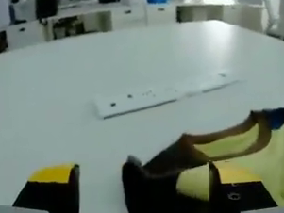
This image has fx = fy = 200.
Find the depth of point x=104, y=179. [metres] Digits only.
0.20
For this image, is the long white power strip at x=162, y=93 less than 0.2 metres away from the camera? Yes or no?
no
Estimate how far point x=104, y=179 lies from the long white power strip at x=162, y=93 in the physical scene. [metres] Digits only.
0.19
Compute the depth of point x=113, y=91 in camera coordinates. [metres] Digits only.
0.37
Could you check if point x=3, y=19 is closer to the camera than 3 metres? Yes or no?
yes
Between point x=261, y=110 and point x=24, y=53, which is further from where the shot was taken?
point x=24, y=53
